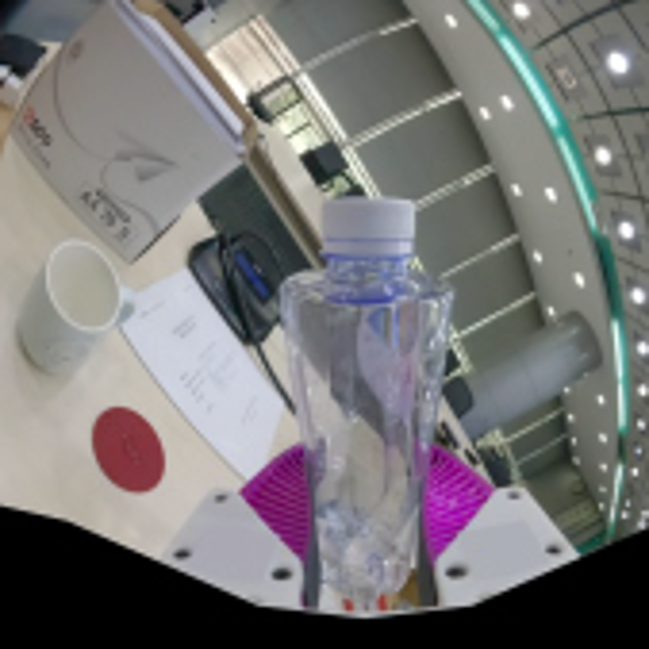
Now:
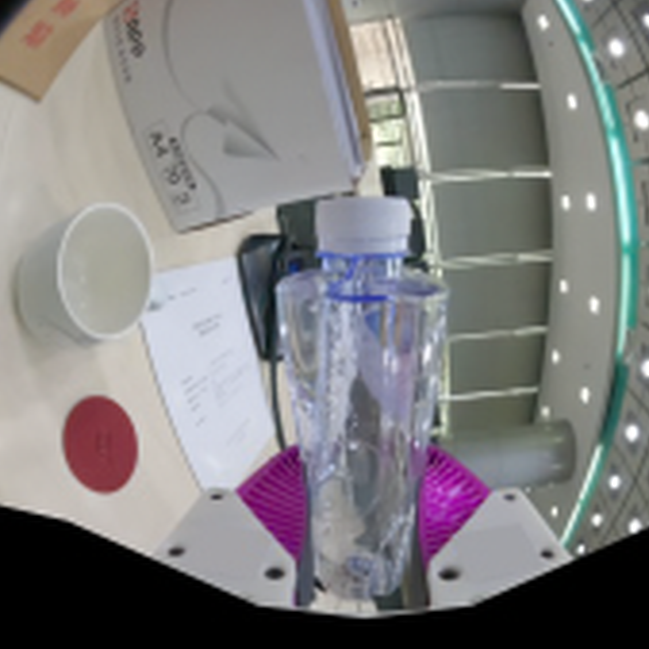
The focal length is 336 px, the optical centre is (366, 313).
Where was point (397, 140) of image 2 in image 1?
[305, 123]
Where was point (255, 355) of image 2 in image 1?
[237, 341]
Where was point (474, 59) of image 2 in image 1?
[345, 21]
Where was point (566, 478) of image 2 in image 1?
[597, 363]
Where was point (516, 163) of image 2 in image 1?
[425, 96]
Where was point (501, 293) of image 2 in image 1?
[462, 220]
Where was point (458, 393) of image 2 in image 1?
[465, 327]
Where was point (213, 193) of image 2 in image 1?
[144, 217]
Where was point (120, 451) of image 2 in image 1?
[147, 451]
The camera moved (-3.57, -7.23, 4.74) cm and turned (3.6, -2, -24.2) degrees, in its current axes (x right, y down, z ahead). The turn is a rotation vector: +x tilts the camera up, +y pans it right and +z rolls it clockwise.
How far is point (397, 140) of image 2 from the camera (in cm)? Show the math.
In image 1: (305, 123)
Lens distortion: too large to triangulate
Depth by eye ≈ 441.7 cm
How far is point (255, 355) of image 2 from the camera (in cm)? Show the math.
In image 1: (237, 341)
Lens distortion: too large to triangulate
Depth by eye ≈ 50.0 cm
